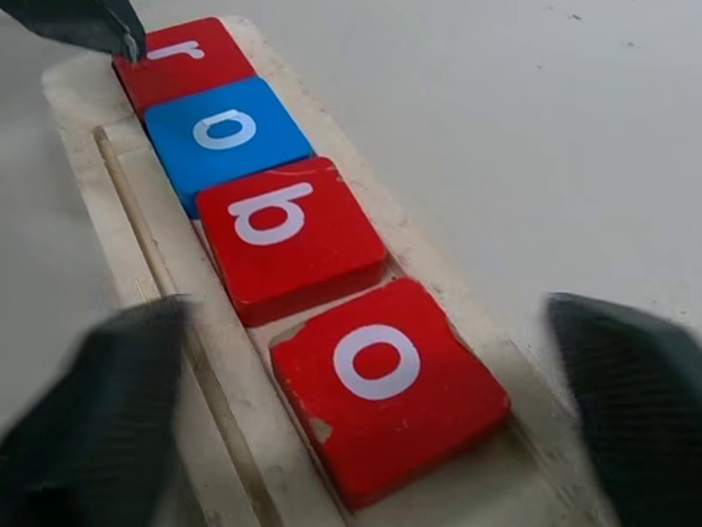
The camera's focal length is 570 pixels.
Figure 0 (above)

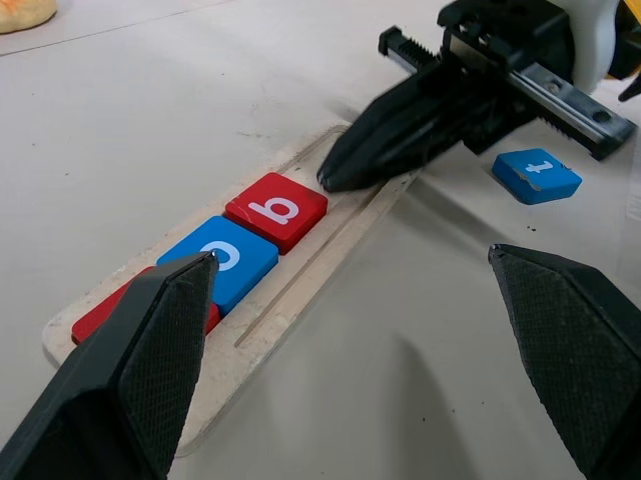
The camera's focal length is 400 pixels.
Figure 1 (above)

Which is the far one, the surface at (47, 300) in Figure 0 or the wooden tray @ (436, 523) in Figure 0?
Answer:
The surface at (47, 300) in Figure 0.
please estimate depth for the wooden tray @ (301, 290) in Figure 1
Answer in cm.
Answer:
13.3 cm.
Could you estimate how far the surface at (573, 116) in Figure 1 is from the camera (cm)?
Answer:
13.3 cm.
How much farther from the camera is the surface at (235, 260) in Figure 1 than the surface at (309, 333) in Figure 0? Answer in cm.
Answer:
3.4 cm.
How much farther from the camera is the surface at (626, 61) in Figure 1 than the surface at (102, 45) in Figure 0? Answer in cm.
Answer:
5.9 cm.
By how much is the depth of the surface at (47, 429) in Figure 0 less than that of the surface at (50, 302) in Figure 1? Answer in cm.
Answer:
6.0 cm.
